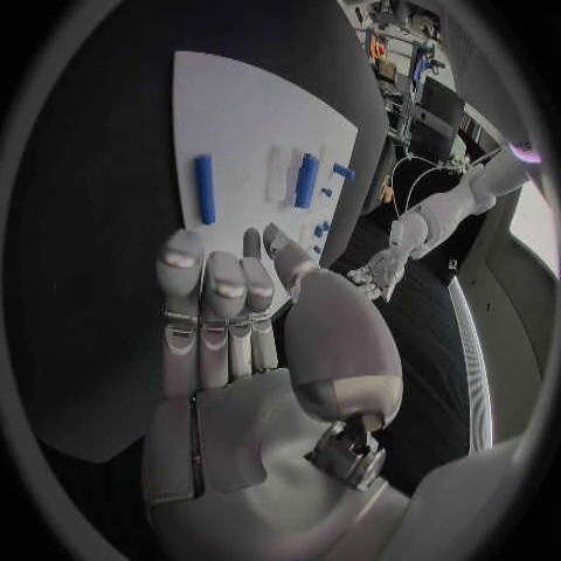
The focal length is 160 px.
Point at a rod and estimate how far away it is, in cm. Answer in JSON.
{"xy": [205, 188], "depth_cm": 11.3}
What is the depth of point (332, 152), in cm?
24.4
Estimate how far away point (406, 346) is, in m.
0.981
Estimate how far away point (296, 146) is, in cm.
18.0
